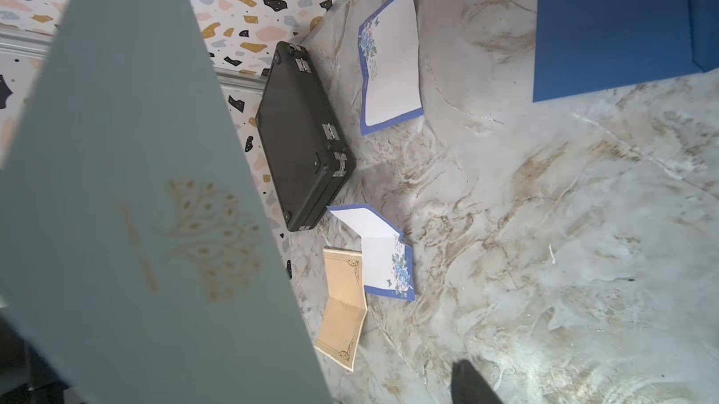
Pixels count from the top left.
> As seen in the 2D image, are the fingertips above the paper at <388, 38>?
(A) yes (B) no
B
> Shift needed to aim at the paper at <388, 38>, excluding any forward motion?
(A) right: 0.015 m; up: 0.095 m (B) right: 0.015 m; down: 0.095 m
A
